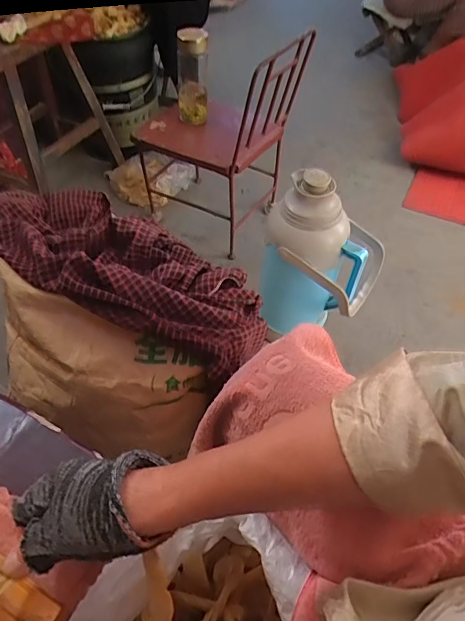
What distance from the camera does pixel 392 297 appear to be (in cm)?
114.8

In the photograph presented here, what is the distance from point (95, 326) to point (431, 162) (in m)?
1.16

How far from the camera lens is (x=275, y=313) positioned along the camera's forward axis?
1.00m

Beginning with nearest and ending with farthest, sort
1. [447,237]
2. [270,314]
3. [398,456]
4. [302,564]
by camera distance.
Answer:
[398,456], [302,564], [270,314], [447,237]

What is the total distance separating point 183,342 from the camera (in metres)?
0.57

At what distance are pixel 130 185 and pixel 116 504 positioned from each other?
1212 millimetres

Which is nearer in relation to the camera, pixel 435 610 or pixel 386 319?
pixel 435 610

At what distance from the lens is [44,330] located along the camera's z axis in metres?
0.60

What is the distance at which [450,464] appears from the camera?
0.919ft

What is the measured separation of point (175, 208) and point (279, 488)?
1097 millimetres

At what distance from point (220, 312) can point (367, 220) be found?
857mm

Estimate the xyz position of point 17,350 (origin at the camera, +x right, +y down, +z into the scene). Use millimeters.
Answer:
(-312, 58, 674)

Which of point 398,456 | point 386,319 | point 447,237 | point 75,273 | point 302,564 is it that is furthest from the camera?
point 447,237

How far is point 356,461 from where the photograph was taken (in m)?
0.30

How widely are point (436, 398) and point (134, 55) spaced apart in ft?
4.49

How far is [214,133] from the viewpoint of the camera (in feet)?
3.71

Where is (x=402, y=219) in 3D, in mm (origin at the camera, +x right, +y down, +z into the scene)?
(486, -260, 1329)

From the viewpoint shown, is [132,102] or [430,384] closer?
[430,384]

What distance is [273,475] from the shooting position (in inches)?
12.22

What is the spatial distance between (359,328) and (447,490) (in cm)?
83.0

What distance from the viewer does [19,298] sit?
593mm

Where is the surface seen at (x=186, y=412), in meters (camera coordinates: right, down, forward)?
(-0.067, 0.147, 0.671)
